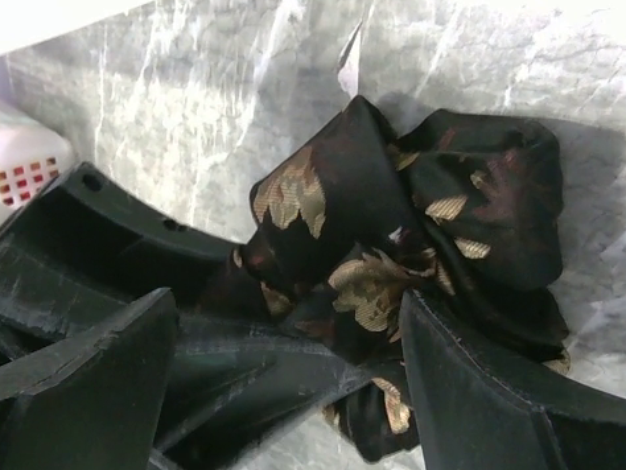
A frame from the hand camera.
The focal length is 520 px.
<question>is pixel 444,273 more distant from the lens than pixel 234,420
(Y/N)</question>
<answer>N</answer>
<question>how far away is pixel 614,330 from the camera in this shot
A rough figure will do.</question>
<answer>Its depth is about 0.13 m.</answer>
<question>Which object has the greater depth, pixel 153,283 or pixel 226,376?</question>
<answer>pixel 153,283</answer>
